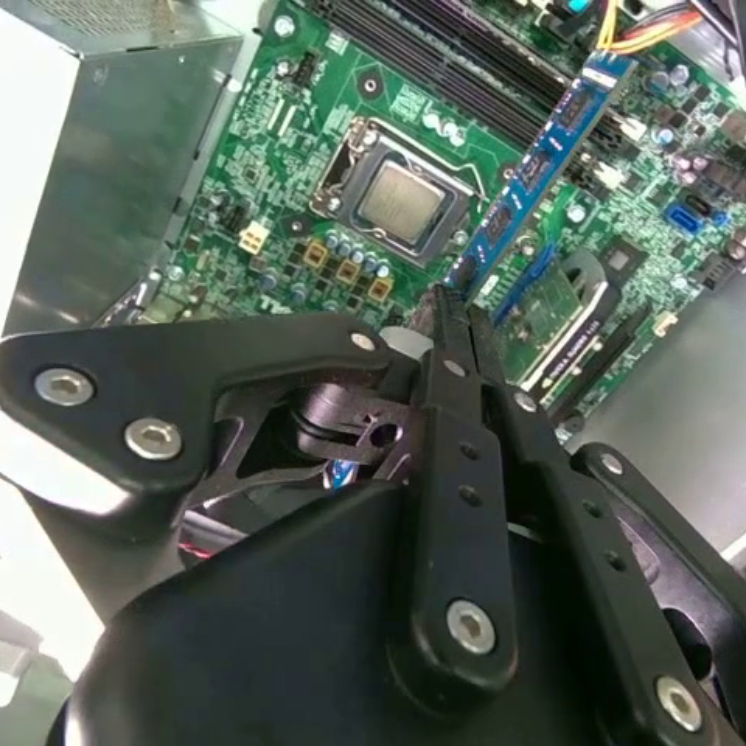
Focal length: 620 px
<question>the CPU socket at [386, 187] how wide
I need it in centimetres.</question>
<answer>4.9 centimetres</answer>
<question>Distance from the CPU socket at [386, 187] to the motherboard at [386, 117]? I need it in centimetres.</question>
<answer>3.1 centimetres</answer>
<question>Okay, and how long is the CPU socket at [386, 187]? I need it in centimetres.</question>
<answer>6.9 centimetres</answer>
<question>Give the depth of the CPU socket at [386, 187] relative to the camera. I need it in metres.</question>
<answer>0.291 metres</answer>
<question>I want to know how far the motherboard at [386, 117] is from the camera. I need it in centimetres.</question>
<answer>28.1 centimetres</answer>
